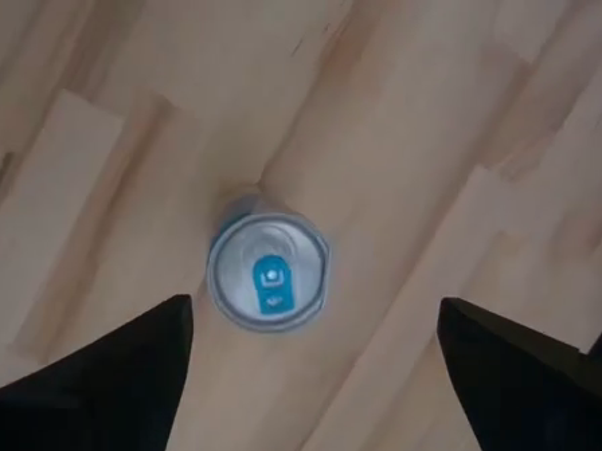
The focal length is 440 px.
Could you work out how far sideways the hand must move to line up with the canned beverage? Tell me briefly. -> Maybe 1.8 centimeters to the left.
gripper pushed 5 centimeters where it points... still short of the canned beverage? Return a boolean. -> True
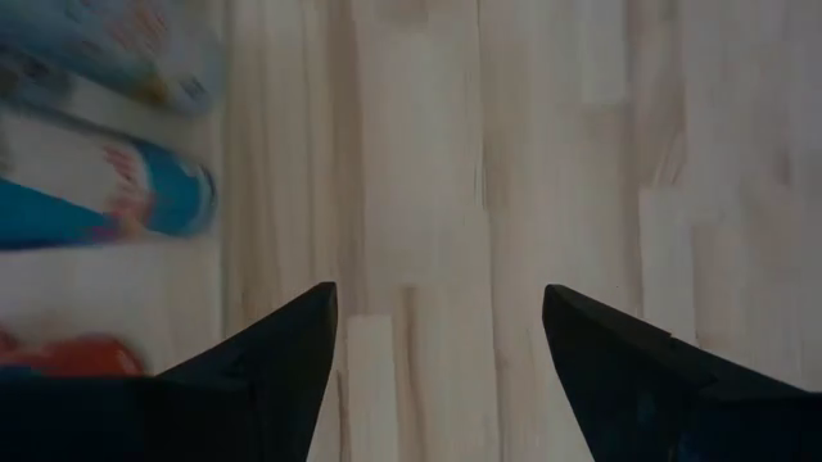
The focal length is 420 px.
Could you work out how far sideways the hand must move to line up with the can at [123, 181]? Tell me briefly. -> Maybe 14.9 centimeters to the left.
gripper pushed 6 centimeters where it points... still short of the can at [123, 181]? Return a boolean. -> True
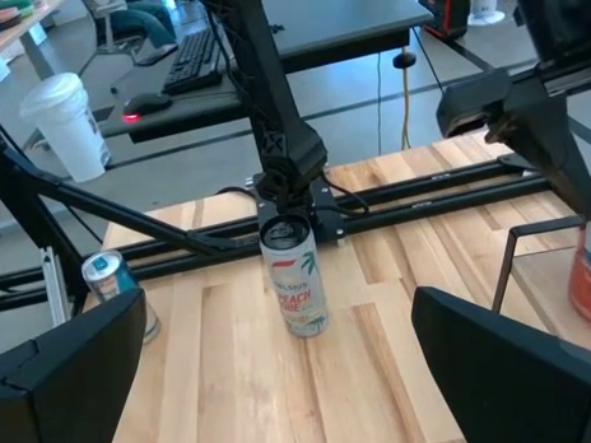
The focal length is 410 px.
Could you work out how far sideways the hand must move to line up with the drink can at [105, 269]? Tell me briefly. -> Maybe 17.7 centimeters to the left.
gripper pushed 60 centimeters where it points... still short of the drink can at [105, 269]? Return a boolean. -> False
